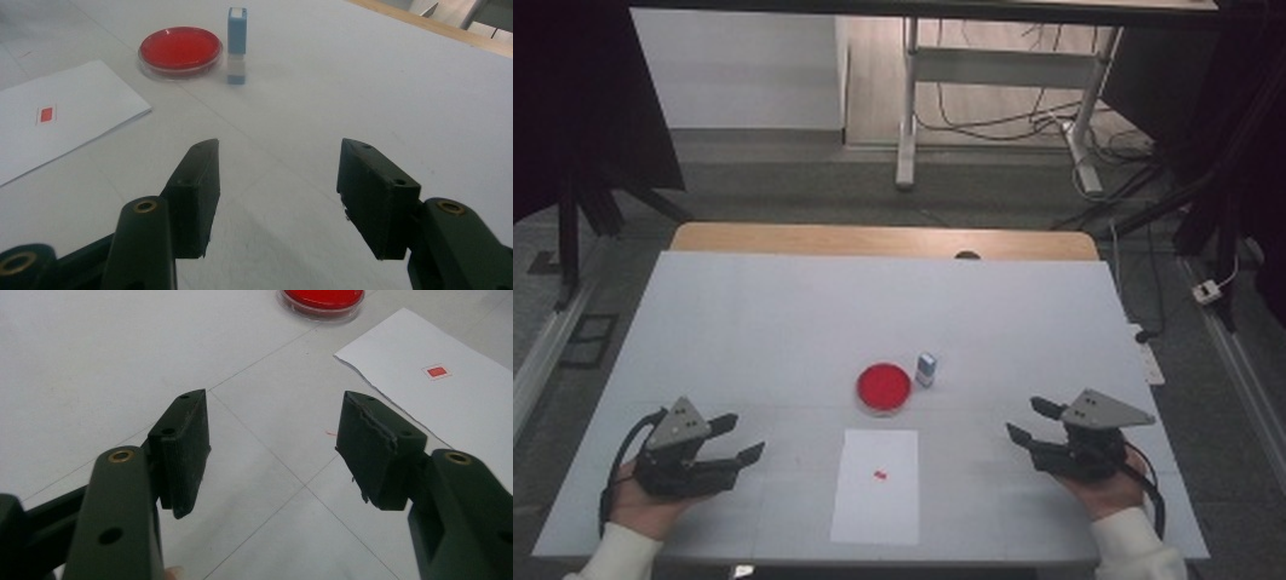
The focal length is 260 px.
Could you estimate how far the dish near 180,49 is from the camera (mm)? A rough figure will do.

253

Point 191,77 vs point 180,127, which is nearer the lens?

point 180,127

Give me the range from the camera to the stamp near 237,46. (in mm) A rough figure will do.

213

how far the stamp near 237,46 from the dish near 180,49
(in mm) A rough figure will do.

72

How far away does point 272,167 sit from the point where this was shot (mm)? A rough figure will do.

180

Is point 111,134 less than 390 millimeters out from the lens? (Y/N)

Y

